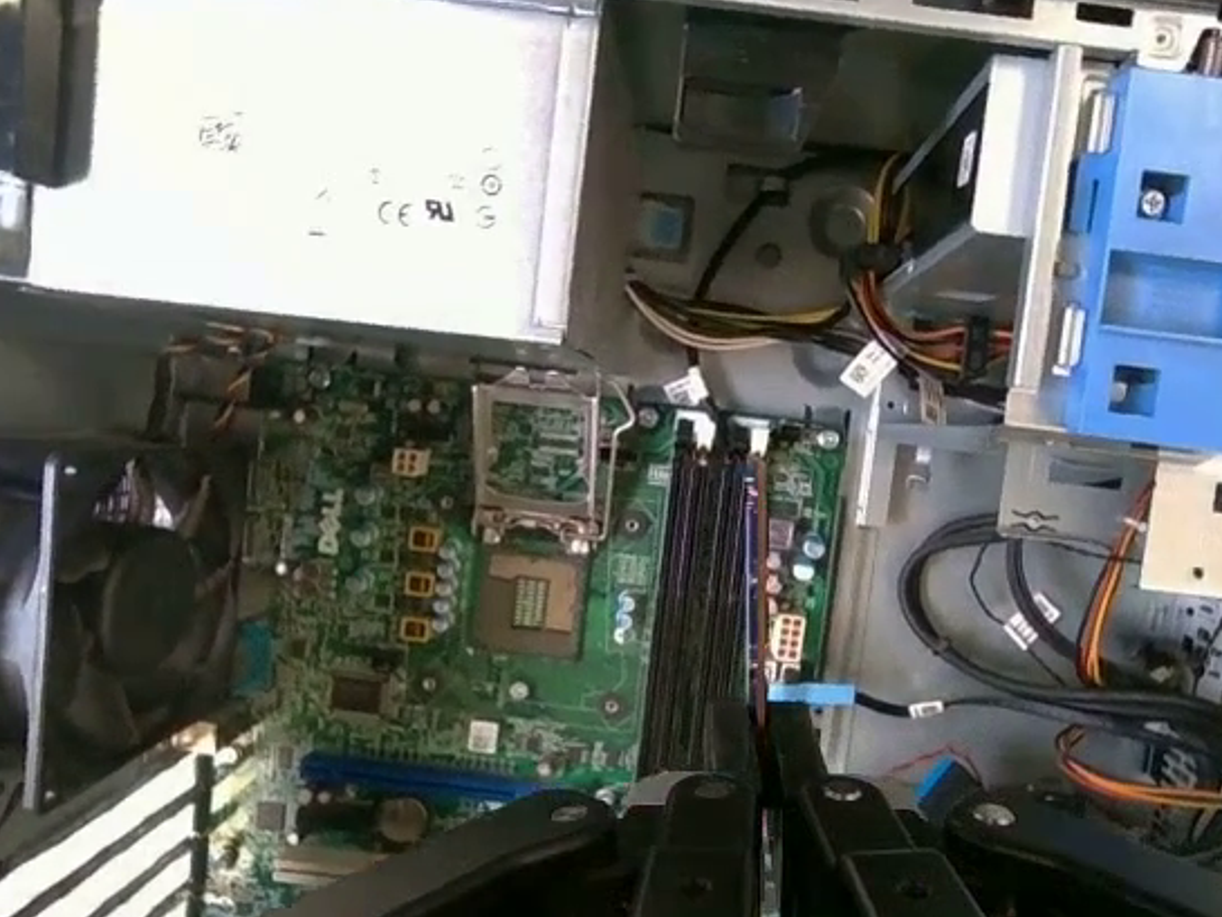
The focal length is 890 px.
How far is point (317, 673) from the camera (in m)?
0.363
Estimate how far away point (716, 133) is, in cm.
20.9
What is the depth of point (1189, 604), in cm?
36.0
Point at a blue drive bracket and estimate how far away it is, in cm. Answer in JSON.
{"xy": [1176, 209], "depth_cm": 19.8}
